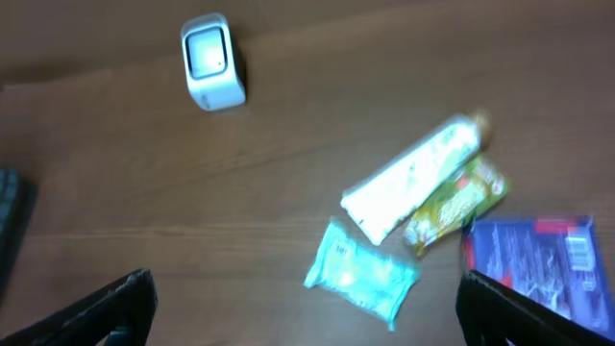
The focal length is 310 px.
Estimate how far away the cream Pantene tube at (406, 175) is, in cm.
40.4
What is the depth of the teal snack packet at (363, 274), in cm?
38.0
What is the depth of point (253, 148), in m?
0.524
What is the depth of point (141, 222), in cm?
52.7
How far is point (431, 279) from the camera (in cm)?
38.6
